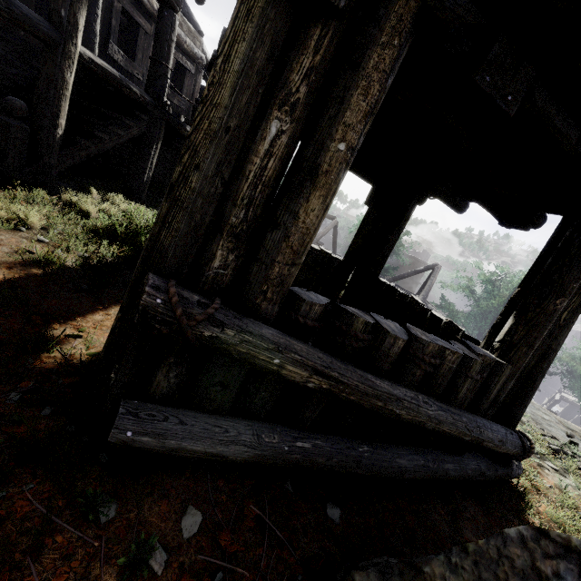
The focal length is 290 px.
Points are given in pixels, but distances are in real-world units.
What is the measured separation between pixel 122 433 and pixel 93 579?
51 cm

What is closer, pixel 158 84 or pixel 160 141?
pixel 158 84

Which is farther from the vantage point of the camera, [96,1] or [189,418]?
[96,1]

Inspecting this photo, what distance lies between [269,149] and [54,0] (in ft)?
19.2

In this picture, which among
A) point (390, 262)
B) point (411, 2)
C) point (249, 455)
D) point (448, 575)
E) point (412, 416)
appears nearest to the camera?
point (448, 575)

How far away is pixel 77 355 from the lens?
208 cm

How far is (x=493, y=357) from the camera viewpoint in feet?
7.95

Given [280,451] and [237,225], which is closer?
[237,225]

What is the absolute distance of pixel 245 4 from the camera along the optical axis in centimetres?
121

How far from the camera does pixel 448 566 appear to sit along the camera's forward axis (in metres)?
1.17

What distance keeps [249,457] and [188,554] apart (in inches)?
18.8

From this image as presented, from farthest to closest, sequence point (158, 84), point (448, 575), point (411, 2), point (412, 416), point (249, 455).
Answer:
point (158, 84)
point (412, 416)
point (249, 455)
point (411, 2)
point (448, 575)

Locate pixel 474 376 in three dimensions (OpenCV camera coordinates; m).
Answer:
(1.41, 0.66, 2.23)

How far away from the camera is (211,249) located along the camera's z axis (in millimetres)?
1494

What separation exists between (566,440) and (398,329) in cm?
685

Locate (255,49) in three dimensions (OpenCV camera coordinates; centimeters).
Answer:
(-15, -102, 123)

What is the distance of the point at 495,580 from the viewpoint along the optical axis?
1.12 m

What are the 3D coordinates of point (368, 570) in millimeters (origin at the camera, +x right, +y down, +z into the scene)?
(325, 1171, 1215)

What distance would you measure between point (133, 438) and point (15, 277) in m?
2.19

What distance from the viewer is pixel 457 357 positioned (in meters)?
2.11

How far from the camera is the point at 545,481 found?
3242 millimetres

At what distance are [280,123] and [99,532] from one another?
197cm

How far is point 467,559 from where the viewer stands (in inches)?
46.6
